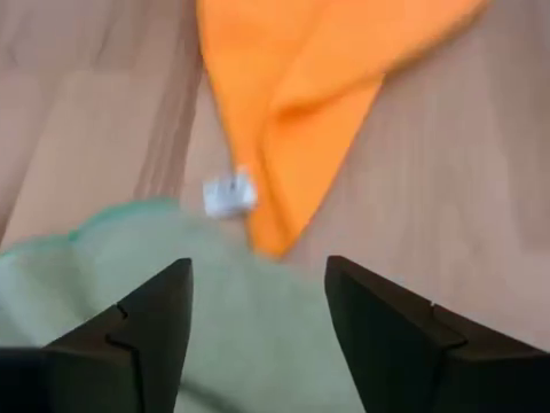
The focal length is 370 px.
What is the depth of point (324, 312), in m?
0.19
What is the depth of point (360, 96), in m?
0.23
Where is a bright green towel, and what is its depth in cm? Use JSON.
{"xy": [265, 361], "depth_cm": 17.4}
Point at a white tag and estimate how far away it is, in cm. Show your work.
Position in the image: (229, 193)
Edges: (204, 204), (253, 188)
Apparent size = sqrt((253 - 204)**2 + (204 - 188)**2) = 52 px
True size ~ 2.9 cm
Distance = focal length * true size / apparent size = 370 * 2.9 / 52 = 20.6 cm
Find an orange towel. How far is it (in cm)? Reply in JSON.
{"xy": [301, 55], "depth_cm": 24.7}
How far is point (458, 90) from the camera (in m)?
0.24
